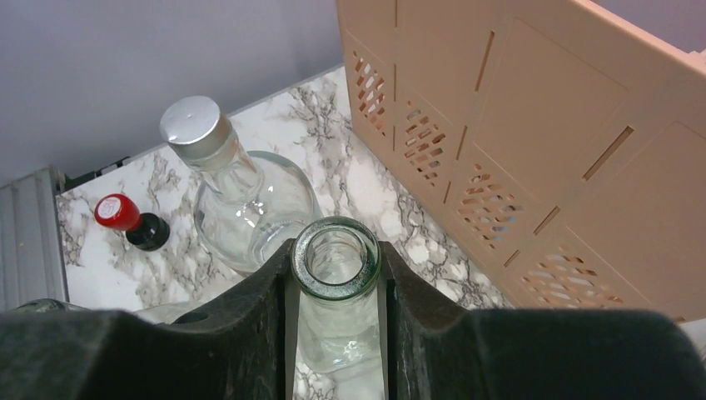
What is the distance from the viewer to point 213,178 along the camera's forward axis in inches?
8.29

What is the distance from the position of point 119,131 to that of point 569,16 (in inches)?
20.61

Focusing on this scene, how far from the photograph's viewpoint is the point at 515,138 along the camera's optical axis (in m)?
0.216

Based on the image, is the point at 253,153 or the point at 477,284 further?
the point at 477,284

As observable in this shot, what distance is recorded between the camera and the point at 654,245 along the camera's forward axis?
6.81 inches

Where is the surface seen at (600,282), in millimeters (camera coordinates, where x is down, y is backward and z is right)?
(50, -223, 153)

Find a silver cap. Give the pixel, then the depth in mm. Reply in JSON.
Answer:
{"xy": [196, 127], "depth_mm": 182}

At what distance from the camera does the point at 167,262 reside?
403mm

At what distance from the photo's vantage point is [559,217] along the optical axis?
22.2cm

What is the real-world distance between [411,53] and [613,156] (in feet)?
0.483

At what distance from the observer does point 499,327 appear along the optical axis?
0.036 metres

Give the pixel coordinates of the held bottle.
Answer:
[338,323]

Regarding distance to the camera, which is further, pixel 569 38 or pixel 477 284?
pixel 477 284

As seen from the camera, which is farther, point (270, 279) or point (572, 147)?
point (572, 147)

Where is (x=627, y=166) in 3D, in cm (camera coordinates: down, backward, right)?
(-1.6, -16.2, 12.4)

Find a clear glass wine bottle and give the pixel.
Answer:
(335, 260)

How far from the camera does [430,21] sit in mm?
221

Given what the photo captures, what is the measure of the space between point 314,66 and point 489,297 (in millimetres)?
406

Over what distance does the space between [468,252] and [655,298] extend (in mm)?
182

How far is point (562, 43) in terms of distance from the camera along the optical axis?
0.156 meters

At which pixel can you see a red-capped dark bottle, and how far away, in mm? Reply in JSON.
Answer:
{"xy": [122, 213], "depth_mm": 356}
